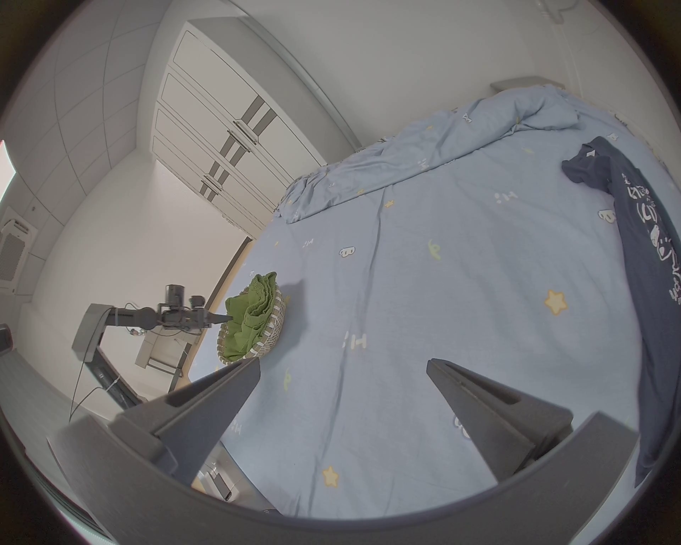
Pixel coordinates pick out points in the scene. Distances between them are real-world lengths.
Straight-line distance, point (387,357) to point (287,418): 244 millimeters.
From point (287,334) to point (324,363) it is 154 millimeters.
The camera sees point (287,418) at a depth of 305 millimeters.
